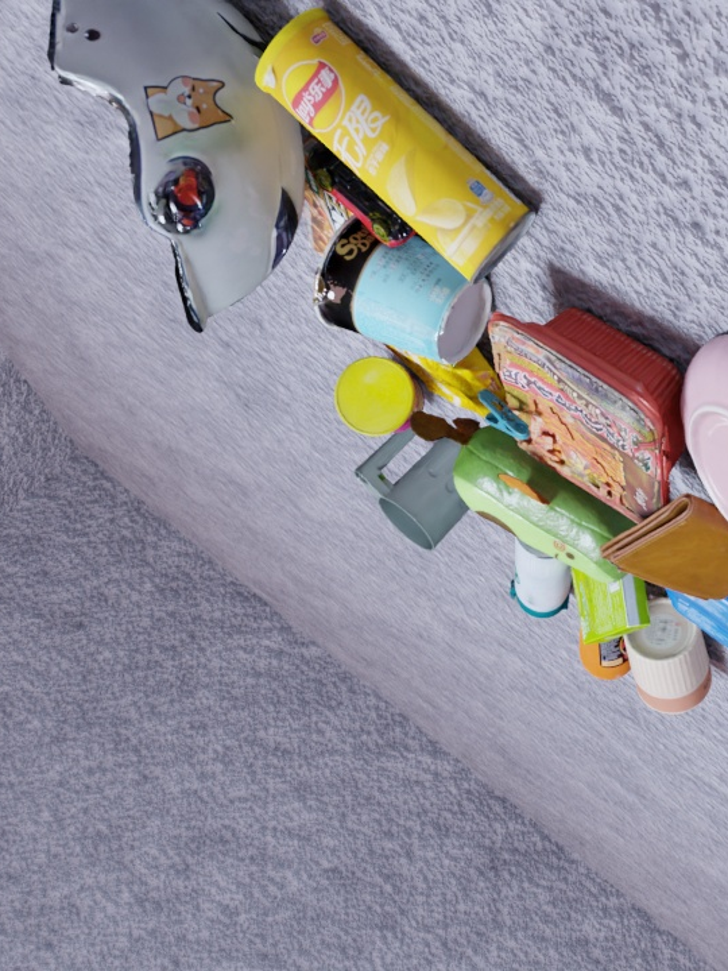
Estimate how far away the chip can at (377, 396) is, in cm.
120.6
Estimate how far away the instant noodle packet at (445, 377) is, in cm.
113.4
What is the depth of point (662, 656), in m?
1.254
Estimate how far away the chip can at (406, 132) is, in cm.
88.7
